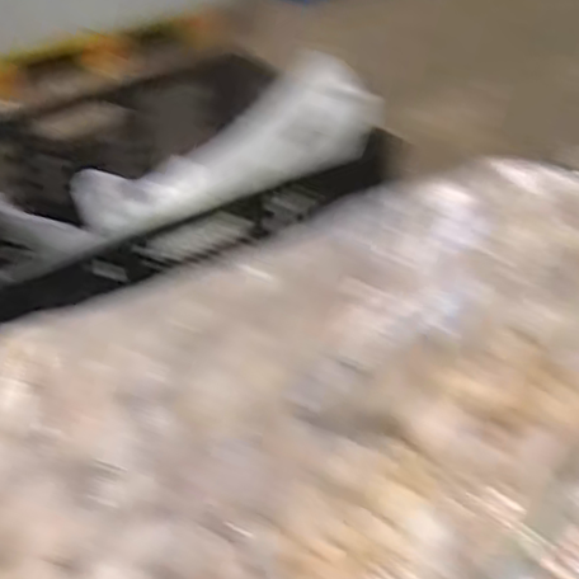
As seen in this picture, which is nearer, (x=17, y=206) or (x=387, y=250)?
(x=387, y=250)

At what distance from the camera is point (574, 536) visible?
64.1cm

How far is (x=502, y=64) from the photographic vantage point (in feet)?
7.989

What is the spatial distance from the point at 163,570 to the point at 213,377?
0.545ft

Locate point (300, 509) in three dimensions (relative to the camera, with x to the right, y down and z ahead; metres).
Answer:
(0.008, 0.174, 0.668)

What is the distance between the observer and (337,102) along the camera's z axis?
42.82 inches

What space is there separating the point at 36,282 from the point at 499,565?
570 millimetres

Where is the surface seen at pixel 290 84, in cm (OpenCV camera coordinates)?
(-0.2, -25.4, 107.0)

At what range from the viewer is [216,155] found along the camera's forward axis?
1134 mm

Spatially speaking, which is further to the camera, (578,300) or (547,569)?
(578,300)

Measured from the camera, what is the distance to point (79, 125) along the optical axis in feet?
4.042

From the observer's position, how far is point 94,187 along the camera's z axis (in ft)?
4.034

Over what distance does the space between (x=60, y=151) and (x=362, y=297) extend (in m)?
0.656

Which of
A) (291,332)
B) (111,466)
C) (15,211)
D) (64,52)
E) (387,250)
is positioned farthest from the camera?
(64,52)

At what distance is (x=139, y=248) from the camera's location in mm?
1006

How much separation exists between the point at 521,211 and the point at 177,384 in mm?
352

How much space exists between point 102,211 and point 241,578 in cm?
74.9

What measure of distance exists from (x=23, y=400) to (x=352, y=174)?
2.164 ft

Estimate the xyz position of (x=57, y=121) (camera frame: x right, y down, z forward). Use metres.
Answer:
(-0.336, -0.244, 1.211)

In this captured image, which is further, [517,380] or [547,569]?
[517,380]

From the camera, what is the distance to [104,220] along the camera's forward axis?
1.200 metres

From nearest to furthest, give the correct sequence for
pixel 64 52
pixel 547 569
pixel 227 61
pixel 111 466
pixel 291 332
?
pixel 111 466 → pixel 547 569 → pixel 291 332 → pixel 227 61 → pixel 64 52

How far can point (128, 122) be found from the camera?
1.310 meters
